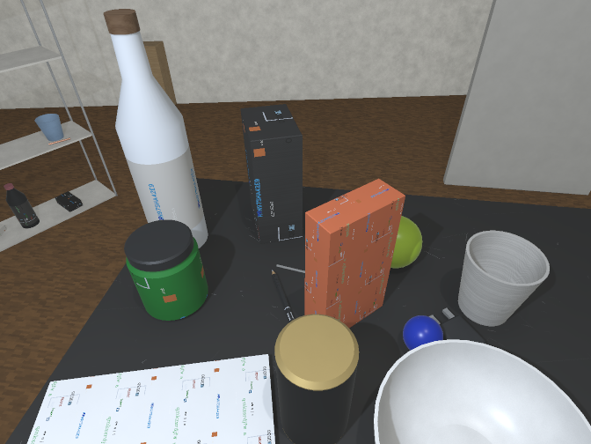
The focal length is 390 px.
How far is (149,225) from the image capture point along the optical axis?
1.468 ft

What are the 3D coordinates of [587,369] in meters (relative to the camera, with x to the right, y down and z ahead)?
(0.315, 0.159, 0.408)

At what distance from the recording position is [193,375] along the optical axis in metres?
0.403

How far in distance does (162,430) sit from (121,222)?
1.492m

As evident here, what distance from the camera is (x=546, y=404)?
33.7 centimetres

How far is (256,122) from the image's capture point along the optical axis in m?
0.495

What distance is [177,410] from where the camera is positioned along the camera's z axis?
376 millimetres

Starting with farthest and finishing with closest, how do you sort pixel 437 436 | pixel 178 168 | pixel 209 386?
pixel 178 168
pixel 209 386
pixel 437 436

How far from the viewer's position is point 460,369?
37.6 centimetres

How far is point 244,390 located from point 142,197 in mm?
268

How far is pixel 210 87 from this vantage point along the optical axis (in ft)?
8.525

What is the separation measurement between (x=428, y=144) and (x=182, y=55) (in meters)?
1.618

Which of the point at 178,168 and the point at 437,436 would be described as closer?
the point at 437,436

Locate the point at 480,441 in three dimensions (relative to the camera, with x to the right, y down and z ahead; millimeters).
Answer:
(171, 203, 353)

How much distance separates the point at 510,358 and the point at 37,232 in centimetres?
182.7

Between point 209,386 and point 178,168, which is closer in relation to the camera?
point 209,386

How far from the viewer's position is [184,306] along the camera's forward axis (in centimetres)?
45.2

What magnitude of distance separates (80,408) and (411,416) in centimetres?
31.9

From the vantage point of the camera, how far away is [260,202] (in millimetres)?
517

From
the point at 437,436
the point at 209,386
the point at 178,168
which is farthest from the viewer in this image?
the point at 178,168

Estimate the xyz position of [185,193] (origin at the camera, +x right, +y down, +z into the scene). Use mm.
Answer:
(-141, -37, 497)

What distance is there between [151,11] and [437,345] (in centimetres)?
255.0
